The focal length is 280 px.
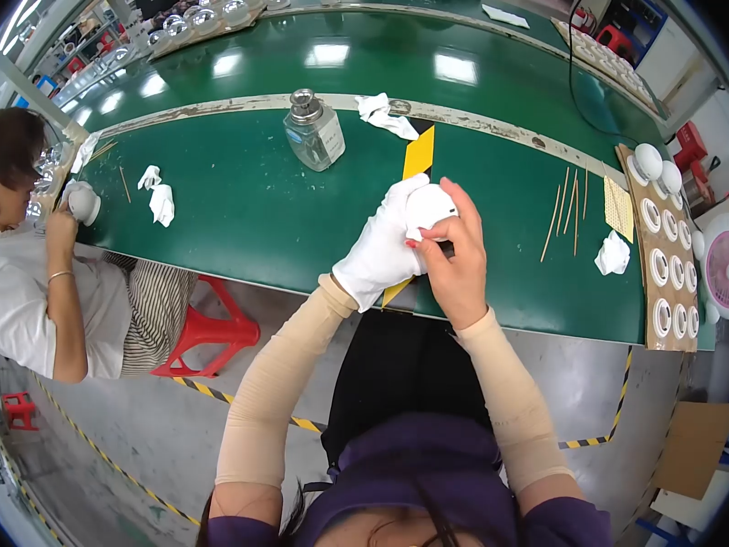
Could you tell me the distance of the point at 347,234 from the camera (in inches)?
14.04

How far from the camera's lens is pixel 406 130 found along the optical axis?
0.373 meters

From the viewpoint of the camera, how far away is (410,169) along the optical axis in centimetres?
37.0

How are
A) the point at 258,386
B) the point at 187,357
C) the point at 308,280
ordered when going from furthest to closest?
the point at 187,357, the point at 308,280, the point at 258,386

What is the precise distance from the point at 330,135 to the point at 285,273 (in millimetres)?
185

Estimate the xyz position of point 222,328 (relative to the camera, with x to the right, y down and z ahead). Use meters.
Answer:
(-0.486, 0.189, 0.868)

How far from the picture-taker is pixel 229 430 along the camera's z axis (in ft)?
0.826

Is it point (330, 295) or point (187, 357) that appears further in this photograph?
point (187, 357)

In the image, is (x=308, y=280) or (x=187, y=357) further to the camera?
(x=187, y=357)

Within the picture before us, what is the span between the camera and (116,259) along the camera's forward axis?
0.596 metres

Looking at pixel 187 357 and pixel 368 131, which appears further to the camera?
pixel 187 357

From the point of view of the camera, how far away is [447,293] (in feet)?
0.856

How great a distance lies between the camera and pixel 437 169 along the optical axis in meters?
0.370

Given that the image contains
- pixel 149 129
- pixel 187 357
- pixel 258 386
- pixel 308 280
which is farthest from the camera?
pixel 187 357

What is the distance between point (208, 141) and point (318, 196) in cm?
26.0

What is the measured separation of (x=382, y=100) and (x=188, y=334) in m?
0.785

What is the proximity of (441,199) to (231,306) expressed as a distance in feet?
2.938

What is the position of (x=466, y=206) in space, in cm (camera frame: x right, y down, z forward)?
(10.3, -6.7, 26.6)

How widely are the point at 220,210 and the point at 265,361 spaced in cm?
23.7

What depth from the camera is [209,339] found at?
0.857 m

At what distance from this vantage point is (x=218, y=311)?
1.158 m

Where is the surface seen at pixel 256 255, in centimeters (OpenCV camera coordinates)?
(-14.3, -2.4, 35.7)

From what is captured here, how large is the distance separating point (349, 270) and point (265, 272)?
0.125 meters
